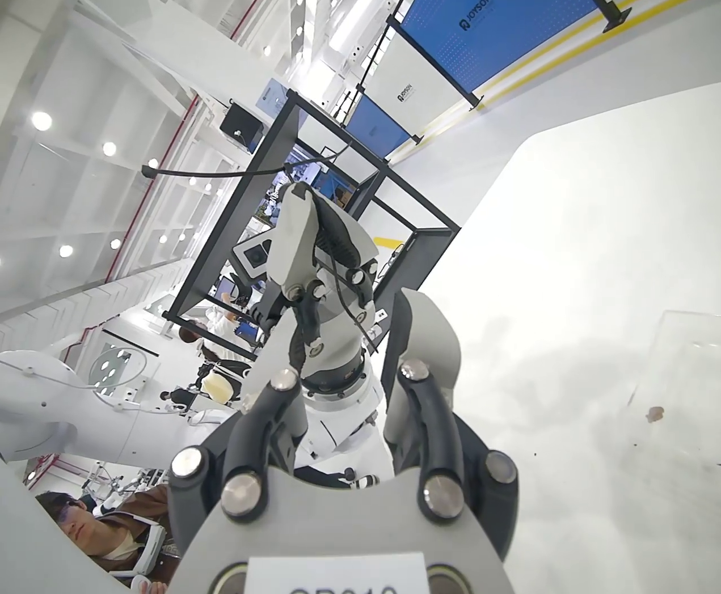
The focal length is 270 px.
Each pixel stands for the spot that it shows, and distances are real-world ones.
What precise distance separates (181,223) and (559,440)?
584.7cm

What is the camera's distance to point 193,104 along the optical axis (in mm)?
3717

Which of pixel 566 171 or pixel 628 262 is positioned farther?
pixel 566 171

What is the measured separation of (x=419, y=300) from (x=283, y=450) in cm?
6.9

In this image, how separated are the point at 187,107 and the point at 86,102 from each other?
1.555 metres

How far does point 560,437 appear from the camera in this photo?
23.3cm

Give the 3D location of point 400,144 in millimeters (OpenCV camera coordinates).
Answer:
(579, -2207, 3914)

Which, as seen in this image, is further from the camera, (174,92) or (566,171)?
(174,92)

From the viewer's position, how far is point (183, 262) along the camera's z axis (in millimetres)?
4940

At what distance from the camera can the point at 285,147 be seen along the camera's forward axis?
2.938 ft

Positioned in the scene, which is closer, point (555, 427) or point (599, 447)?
point (599, 447)

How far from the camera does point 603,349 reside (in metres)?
0.238

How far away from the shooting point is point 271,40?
12.555 ft

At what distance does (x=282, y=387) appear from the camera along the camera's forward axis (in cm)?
8.3

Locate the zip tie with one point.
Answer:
[213,172]

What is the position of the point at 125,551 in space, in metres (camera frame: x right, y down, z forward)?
(-0.741, 0.808, 0.759)

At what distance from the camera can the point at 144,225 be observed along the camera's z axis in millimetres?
4024

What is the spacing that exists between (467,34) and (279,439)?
9.810 ft
